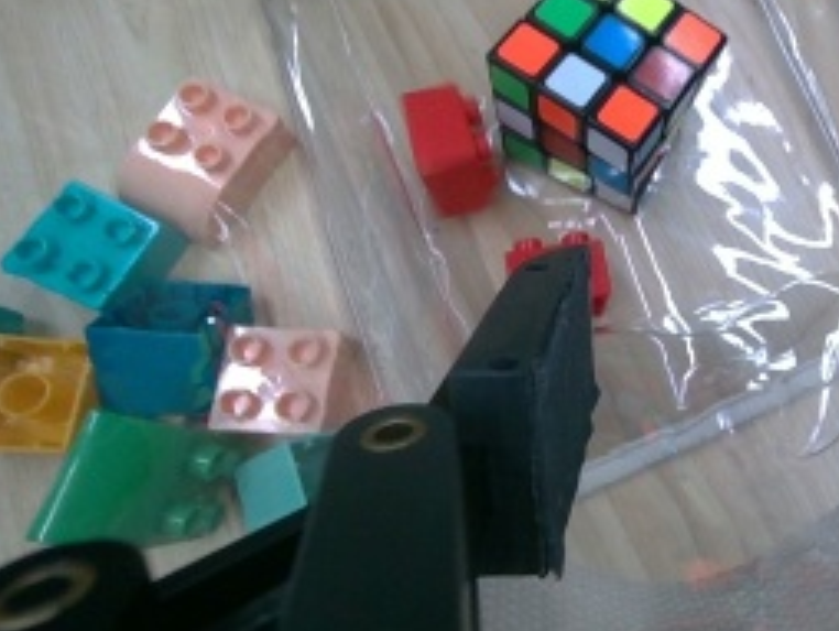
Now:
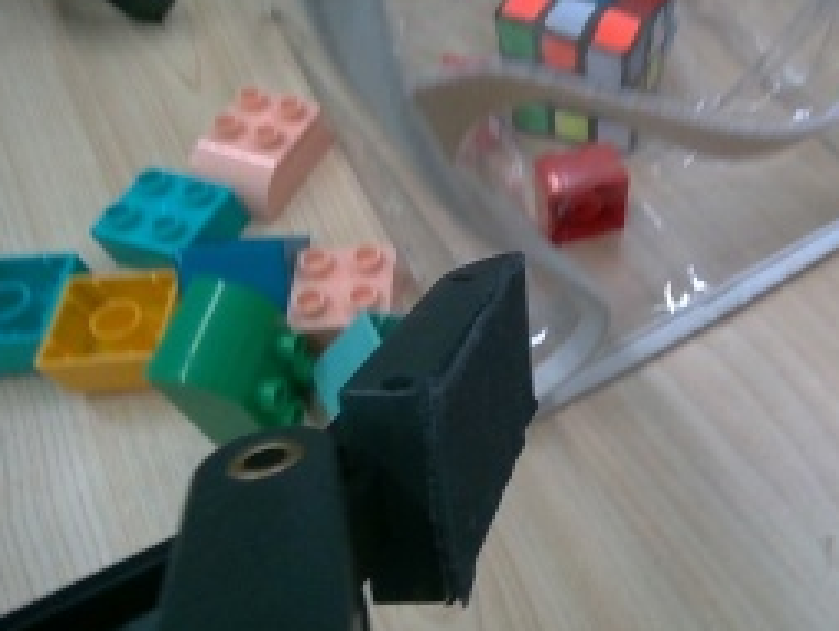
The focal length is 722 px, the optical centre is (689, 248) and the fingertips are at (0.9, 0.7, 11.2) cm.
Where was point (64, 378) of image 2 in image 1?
out of view
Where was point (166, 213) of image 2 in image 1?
[86, 254]
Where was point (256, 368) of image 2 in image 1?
[161, 497]
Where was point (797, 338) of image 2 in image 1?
[757, 481]
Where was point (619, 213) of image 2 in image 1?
[601, 305]
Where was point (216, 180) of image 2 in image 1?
[147, 207]
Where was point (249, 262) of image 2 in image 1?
[162, 358]
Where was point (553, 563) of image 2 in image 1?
out of view
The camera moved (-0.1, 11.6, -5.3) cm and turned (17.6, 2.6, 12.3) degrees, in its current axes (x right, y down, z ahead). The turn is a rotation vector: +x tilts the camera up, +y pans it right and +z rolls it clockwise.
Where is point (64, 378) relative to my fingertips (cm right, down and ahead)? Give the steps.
Match in image 1: out of view, so can't triangulate
Depth ≈ 21.1 cm
Right of the camera ≈ -18.5 cm
Down from the camera ≈ 3.8 cm
Offset = (right, down, depth) − fingertips = (-18.5, 3.8, 21.1) − (0.9, 0.7, 11.2) = (-19.4, 3.1, 9.9) cm
Between the fingers? no
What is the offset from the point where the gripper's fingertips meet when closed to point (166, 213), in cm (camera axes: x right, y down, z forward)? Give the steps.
Match in image 1: (86, 254)
Lens distortion: small
Corrected for the turn = (86, 254) rotated by (-17.6, -2.6, -12.3) degrees = (16, 641)
Parallax in y = 641 − 213 = 428 px
Pixels from centre = 641 − 248 = 393 px
Depth = (focal length × move down − pixels from centre × move ahead) / parallax = (722 × 11.6 − 393 × (-5.3)) / 428 = (8375.2 − (-2082.9)) / 428 = 10458.1 / 428 = 24.4 cm
Right of the camera ≈ -17.9 cm
Down from the camera ≈ -1.2 cm
Offset = (right, down, depth) − fingertips = (-17.9, -1.2, 24.4) − (0.9, 0.7, 11.2) = (-18.8, -1.9, 13.2) cm
Between the fingers? no
